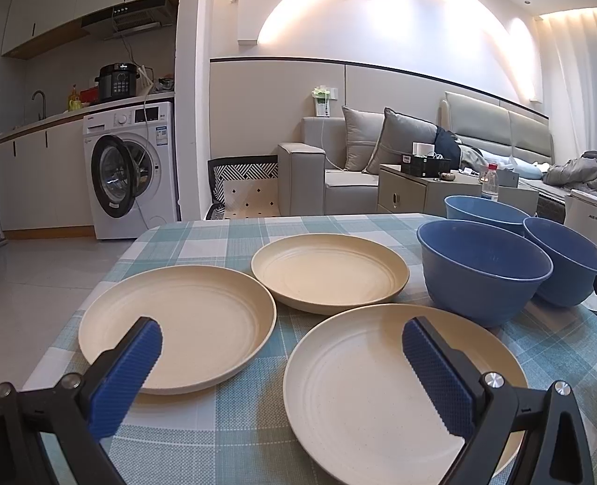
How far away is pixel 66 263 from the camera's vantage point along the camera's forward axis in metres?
1.293

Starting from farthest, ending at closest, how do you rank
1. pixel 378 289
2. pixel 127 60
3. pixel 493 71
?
pixel 493 71, pixel 127 60, pixel 378 289

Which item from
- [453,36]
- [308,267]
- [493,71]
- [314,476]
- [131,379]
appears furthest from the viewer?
[493,71]

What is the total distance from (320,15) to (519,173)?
211.5 centimetres

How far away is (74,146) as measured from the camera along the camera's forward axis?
1.402m

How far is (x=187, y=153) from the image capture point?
1.535m

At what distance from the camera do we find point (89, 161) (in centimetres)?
136.7

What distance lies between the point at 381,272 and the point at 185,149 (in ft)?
4.910

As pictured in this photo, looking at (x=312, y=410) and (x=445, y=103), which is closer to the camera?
(x=312, y=410)

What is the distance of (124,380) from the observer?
0.071 metres

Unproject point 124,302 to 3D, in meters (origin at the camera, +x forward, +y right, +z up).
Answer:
(0.279, -0.197, -0.070)

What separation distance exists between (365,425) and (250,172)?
210.8 centimetres

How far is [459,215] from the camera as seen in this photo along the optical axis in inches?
15.26

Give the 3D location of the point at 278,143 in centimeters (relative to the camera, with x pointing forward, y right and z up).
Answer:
(208.4, -14.4, 74.9)

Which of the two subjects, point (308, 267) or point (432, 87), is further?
point (432, 87)

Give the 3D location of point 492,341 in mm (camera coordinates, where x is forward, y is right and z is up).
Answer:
(207, 178, -90)

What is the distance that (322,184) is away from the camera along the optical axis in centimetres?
147.0

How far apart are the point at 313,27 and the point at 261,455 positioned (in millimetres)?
2467

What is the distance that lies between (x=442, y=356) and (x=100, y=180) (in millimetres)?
1842

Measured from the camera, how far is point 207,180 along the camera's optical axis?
1922mm

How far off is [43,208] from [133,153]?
3.238 feet

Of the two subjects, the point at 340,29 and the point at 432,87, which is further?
the point at 432,87

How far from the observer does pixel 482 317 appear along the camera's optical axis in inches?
9.31
